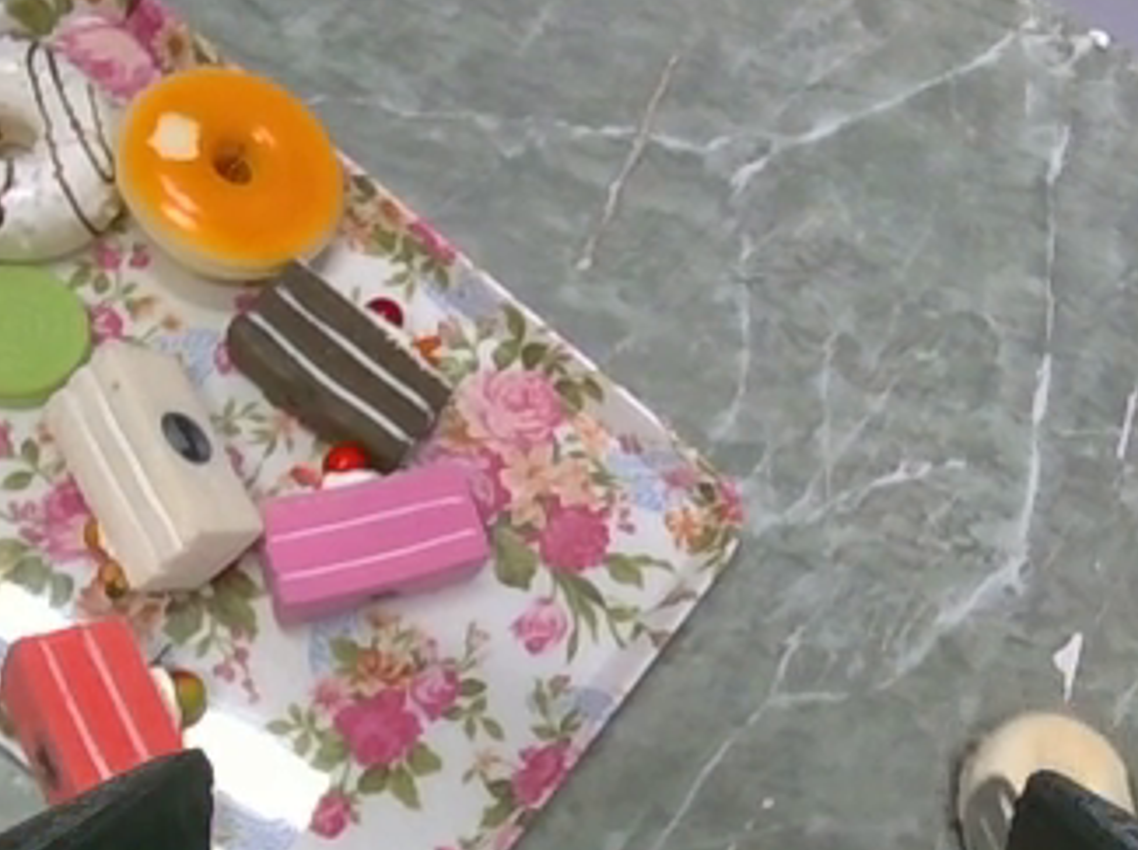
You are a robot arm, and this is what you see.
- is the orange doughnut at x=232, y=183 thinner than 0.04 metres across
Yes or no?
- no
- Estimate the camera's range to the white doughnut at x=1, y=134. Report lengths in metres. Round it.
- 0.42 metres
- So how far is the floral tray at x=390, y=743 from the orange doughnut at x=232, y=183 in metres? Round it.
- 0.18 metres
